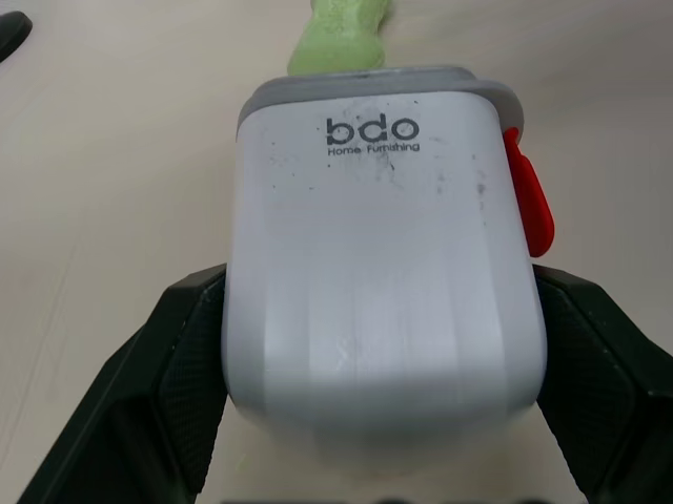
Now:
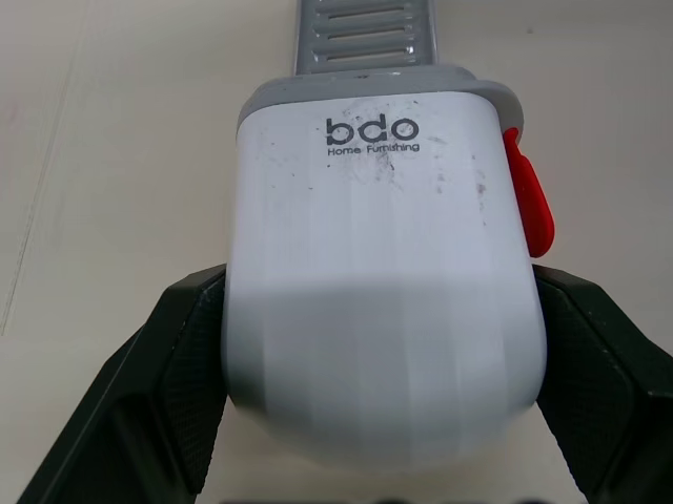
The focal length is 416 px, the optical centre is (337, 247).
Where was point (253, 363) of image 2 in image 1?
moved
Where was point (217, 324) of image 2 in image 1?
on the gripper
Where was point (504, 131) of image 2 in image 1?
on the gripper
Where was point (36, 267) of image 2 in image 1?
[25, 421]
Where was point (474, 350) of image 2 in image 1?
moved
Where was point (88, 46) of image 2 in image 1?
[95, 203]
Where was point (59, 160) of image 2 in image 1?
[59, 310]
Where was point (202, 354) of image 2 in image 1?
on the gripper
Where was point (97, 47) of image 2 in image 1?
[102, 203]
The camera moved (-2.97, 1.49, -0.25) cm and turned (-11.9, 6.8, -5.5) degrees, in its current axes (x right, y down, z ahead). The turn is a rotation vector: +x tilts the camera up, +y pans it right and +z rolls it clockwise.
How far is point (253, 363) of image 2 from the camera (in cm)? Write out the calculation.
Same point in image 1: it moved, so can't triangulate
Estimated depth ≈ 7.0 cm
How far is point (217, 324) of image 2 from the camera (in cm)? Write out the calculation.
Same point in image 1: it moves with the camera, so can't triangulate
Estimated depth ≈ 8.0 cm
